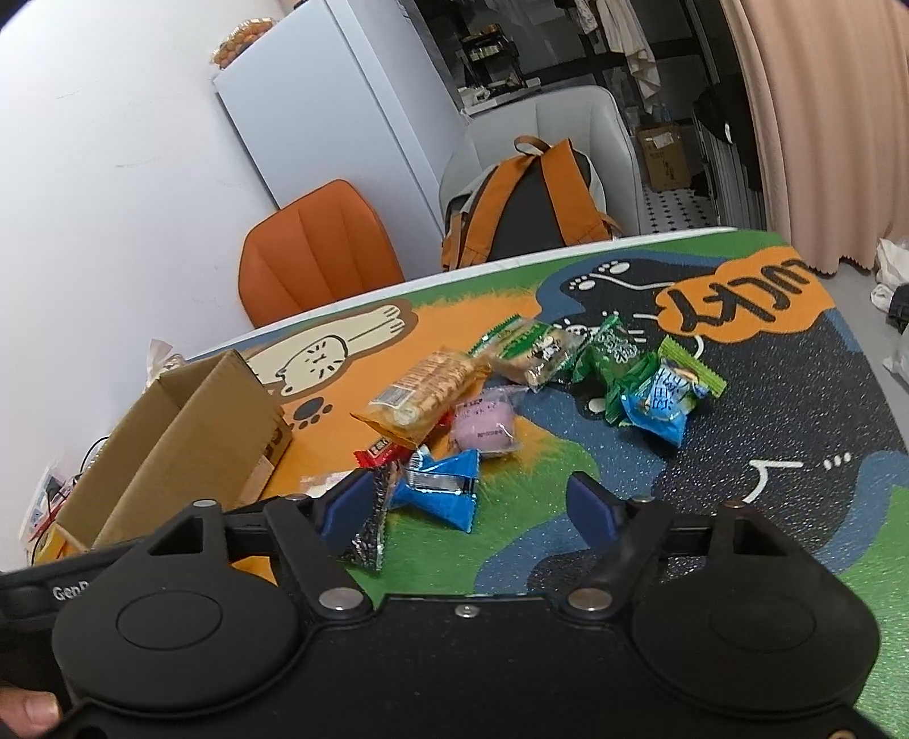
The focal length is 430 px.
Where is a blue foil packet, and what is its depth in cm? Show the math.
Position in the image: (440, 488)
Edge pixels: (404, 469), (474, 492)
Apparent span = sqrt((474 - 404)^2 + (492 - 469)^2) = 74 px
True span ≈ 3.9 cm
Depth = focal length * true span / apparent span = 430 * 3.9 / 74 = 22.7 cm
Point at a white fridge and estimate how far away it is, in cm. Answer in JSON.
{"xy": [339, 93], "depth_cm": 90.8}
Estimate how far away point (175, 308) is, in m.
0.902
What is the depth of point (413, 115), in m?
0.968
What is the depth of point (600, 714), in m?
0.035
